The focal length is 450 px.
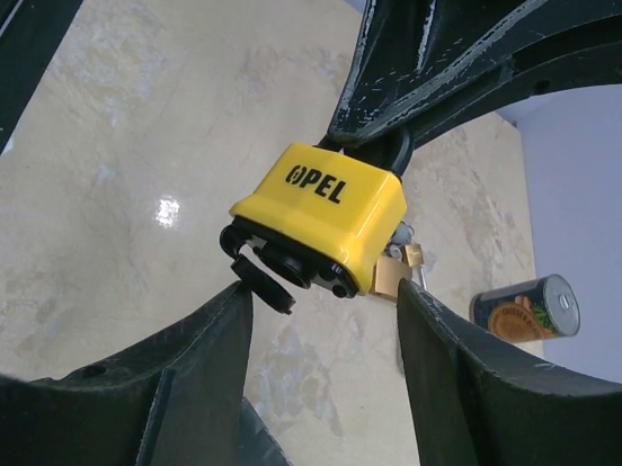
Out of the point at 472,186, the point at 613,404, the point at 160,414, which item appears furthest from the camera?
the point at 472,186

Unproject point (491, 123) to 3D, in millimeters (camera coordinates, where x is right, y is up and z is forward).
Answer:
(323, 196, 776)

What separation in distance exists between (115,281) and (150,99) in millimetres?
176

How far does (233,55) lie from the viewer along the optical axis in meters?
0.492

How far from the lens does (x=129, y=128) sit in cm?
39.9

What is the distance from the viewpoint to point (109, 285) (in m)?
0.349

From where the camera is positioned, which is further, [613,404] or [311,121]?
[311,121]

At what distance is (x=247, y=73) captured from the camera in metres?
0.495

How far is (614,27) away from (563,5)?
3.1 cm

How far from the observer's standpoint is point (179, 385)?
7.4cm

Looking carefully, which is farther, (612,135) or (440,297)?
(612,135)

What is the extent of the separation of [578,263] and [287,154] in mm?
660

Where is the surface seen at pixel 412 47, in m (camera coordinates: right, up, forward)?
(0.035, 0.064, 0.152)

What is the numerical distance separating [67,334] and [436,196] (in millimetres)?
477

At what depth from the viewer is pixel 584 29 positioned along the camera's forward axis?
6.11 inches

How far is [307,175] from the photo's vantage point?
0.139 m

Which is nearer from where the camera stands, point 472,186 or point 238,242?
point 238,242

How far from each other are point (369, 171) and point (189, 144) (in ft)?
1.082

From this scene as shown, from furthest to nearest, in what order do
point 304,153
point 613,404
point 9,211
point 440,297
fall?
1. point 440,297
2. point 9,211
3. point 304,153
4. point 613,404

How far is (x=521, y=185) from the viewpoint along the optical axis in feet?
2.511

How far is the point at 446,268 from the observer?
0.582m

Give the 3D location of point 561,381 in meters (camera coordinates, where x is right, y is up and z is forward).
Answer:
(0.036, -0.021, 0.062)

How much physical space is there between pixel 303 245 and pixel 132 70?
1.209ft
